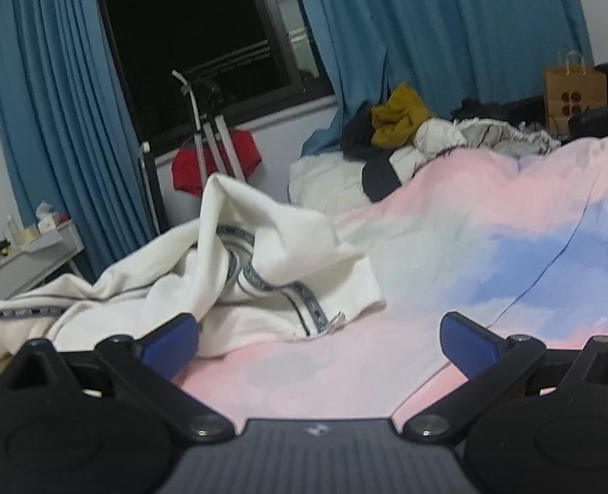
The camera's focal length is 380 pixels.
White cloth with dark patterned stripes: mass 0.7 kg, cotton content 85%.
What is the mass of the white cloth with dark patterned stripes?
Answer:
The white cloth's mass is 0.7 kg.
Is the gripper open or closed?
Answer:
The gripper is open.
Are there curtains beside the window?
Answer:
Yes, there are curtains beside the window.
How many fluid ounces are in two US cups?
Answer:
There are 16 US fluid ounces in two US cups.
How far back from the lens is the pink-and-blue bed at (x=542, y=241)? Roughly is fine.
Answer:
41 cm, roughly.
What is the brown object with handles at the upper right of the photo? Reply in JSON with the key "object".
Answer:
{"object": "paper bag"}
